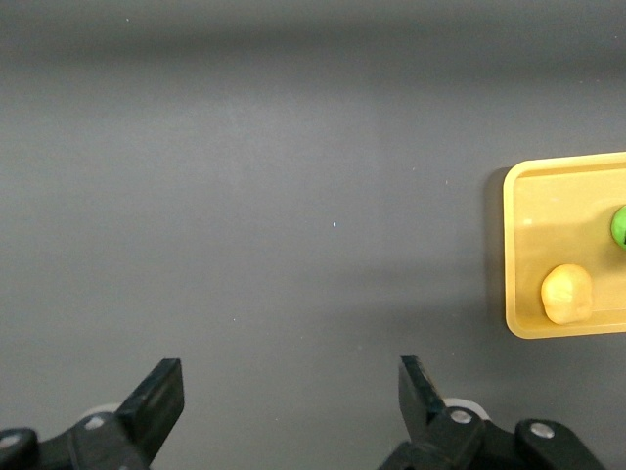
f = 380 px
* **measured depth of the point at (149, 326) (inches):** 23.8
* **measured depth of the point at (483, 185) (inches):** 22.1
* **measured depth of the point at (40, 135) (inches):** 22.3
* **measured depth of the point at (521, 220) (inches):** 22.2
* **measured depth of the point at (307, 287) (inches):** 23.2
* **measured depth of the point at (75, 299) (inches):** 23.6
